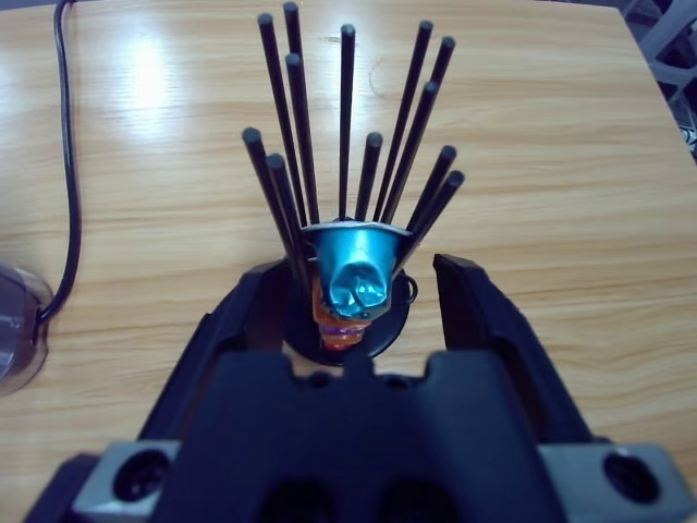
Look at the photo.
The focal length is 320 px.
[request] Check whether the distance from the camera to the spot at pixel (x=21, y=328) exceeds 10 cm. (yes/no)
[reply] yes
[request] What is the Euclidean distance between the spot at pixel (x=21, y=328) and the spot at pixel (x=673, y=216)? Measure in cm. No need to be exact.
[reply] 55 cm
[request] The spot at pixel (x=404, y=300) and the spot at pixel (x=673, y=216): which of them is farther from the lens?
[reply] The more distant is the spot at pixel (x=673, y=216).
